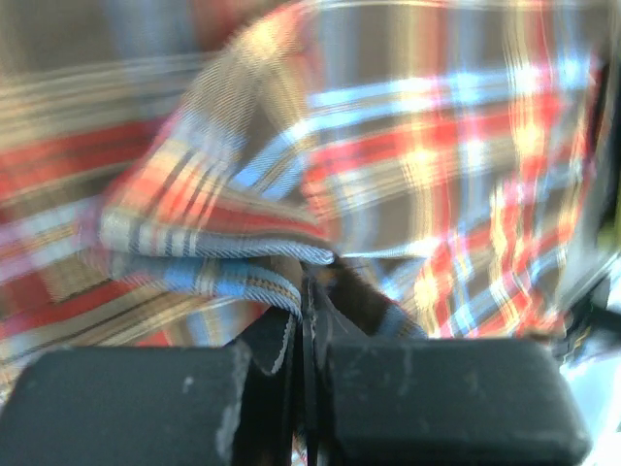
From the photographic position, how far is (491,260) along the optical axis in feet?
1.292

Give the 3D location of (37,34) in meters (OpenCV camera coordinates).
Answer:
(-0.108, -0.079, 0.148)

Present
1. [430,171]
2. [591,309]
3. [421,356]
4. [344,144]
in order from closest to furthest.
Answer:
[421,356]
[344,144]
[430,171]
[591,309]

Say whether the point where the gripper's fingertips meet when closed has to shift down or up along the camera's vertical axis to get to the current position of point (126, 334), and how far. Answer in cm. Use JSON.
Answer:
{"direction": "down", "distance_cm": 2.9}

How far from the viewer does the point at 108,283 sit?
0.572 feet

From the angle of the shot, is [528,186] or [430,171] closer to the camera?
[430,171]

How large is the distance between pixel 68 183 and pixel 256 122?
0.289ft

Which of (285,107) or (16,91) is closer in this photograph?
(16,91)

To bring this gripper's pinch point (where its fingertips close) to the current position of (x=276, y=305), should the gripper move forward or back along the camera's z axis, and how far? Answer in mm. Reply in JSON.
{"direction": "back", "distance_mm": 40}

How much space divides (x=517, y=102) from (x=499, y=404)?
36.2 cm

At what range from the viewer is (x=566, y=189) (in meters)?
0.452

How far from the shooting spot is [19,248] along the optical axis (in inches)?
6.14

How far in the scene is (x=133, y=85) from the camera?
0.171m

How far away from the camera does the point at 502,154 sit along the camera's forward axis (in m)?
0.338

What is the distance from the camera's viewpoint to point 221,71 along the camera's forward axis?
180 mm

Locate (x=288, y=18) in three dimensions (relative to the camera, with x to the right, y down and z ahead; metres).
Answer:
(-0.012, -0.113, 0.198)

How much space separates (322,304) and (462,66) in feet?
0.811

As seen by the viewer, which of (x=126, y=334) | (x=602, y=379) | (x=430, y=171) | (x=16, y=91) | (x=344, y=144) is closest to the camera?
(x=16, y=91)

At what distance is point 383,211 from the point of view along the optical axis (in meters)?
0.264

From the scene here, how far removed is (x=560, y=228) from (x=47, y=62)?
20.87 inches

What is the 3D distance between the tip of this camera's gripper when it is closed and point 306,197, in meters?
0.081

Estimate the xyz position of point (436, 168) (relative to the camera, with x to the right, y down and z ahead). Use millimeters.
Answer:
(94, -50, 286)

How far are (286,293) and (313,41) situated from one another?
6.10 inches

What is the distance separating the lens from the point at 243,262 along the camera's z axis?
13.7 cm

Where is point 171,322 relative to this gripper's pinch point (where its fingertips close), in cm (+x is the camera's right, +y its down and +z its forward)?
(-6.8, 2.6, 4.4)

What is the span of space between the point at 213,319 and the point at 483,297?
0.304 m

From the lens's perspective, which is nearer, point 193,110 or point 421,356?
point 421,356
